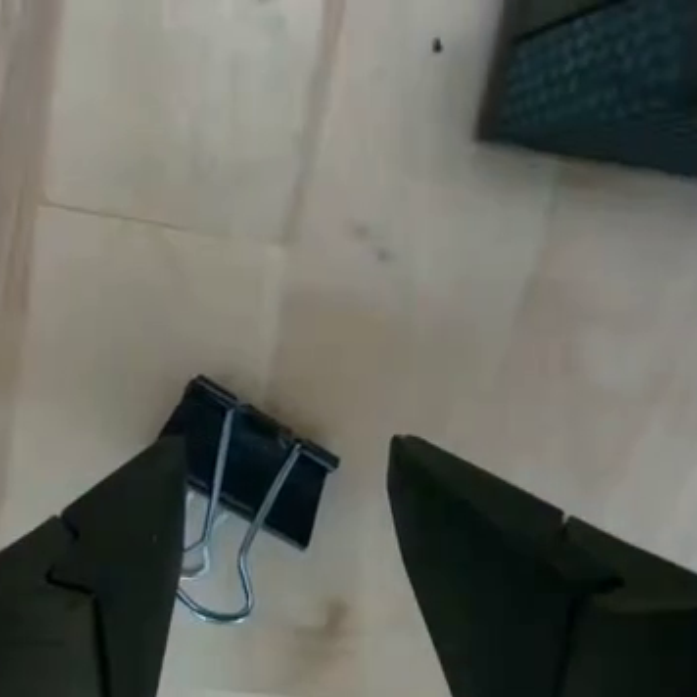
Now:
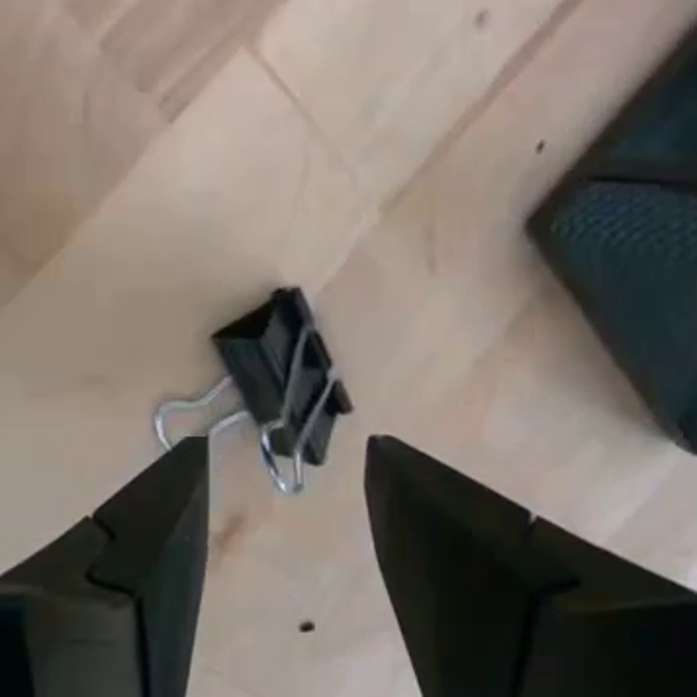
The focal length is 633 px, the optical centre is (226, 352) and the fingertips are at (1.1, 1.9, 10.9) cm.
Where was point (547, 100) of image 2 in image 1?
[405, 2]
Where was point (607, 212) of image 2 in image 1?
[550, 68]
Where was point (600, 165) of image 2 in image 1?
[519, 21]
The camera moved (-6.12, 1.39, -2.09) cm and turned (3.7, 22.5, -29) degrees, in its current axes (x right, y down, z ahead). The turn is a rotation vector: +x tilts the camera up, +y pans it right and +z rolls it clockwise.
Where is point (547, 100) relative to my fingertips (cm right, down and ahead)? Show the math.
Same point in image 1: (405, 2)
Lens distortion: small
Corrected for the turn = (405, 2) rotated by (-3.7, -22.5, 29) degrees = (282, 134)
Shift in x = 282 − 547 = -265 px
Pixels from centre = 282 − 226 = 56 px
Depth = (focal length × move right − pixels from centre × move ahead) ÷ shift = (633 × (-6.12) − 56 × (-2.09)) ÷ (-265) = (-3873.96 − (-117.04)) ÷ (-265) = -3756.92 ÷ (-265) = 14.2 cm
Right of the camera = (x − centre x) × depth ÷ focal length = (547 − 226) × 14.2 ÷ 633 = 7.2 cm
Down from the camera = (y − centre y) × depth ÷ focal length = (100 − 352) × 14.2 ÷ 633 = -5.7 cm
Offset = (right, down, depth) − fingertips = (7.2, -5.7, 14.2) − (1.1, 1.9, 10.9) = (6.1, -7.6, 3.3) cm
Would the fingertips close on that exact spot? no
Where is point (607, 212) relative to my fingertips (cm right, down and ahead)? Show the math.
Same point in image 1: (550, 68)
Lens distortion: small
Corrected for the turn = (550, 68) rotated by (-3.7, -22.5, 29) degrees = (353, 255)
Shift in x = 353 − 607 = -254 px
Pixels from centre = 353 − 226 = 127 px
Depth = (focal length × move right − pixels from centre × move ahead) ÷ shift = (633 × (-6.12) − 127 × (-2.09)) ÷ (-254) = (-3873.96 − (-265.43)) ÷ (-254) = -3608.53 ÷ (-254) = 14.2 cm
Right of the camera ≈ 8.7 cm
Down from the camera ≈ -3.2 cm
Offset = (right, down, depth) − fingertips = (8.7, -3.2, 14.2) − (1.1, 1.9, 10.9) = (7.6, -5.1, 3.3) cm
Would the fingertips close on that exact spot? no
